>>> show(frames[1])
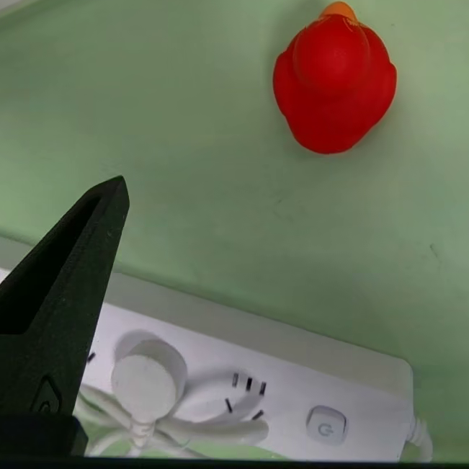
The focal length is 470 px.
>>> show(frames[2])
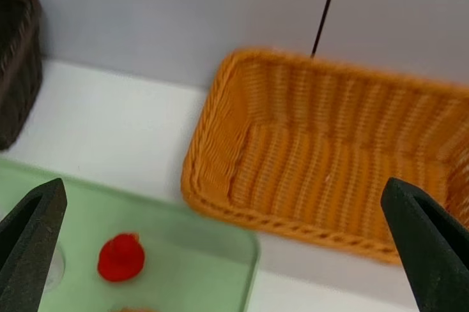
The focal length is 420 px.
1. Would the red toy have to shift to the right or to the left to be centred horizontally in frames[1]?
left
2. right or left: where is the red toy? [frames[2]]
left
